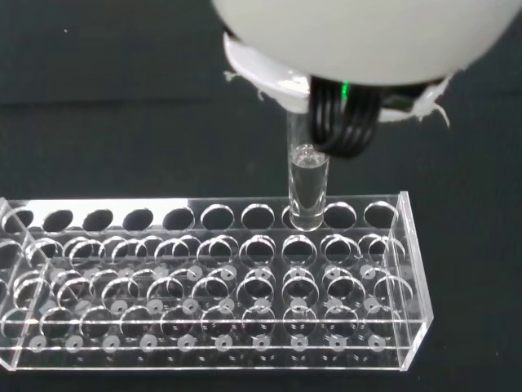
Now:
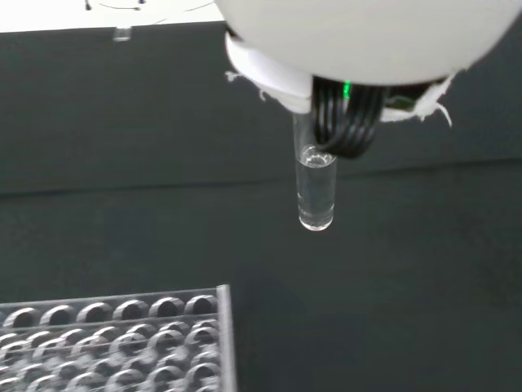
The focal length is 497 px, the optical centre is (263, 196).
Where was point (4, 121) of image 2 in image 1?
[123, 27]
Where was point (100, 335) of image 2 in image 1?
[247, 246]
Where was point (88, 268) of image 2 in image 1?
[226, 178]
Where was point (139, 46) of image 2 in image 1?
out of view
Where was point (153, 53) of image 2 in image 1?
out of view
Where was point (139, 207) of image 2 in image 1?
[274, 119]
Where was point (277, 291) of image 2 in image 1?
[442, 214]
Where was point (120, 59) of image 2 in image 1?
out of view
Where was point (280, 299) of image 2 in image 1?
[447, 222]
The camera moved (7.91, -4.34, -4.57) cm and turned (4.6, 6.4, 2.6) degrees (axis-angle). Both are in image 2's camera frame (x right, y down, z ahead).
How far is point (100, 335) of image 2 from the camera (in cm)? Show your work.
Same point in image 1: (247, 246)
Lens distortion: small
Corrected for the turn = (247, 246) rotated by (-4.6, -6.4, -2.6) degrees = (194, 289)
Parallax in x = 194 - 100 = 94 px
Pixels from centre = 194 - 263 = -69 px
Depth = (focal length × move right - pixels from centre × move ahead) / parallax = (497 × 7.91 - (-69) × (-4.57)) / 94 = (3931.27 - 315.33) / 94 = 3615.94 / 94 = 38.5 cm
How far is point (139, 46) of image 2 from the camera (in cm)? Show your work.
Same point in image 1: out of view, so can't triangulate
Depth by eye ≈ 68.9 cm
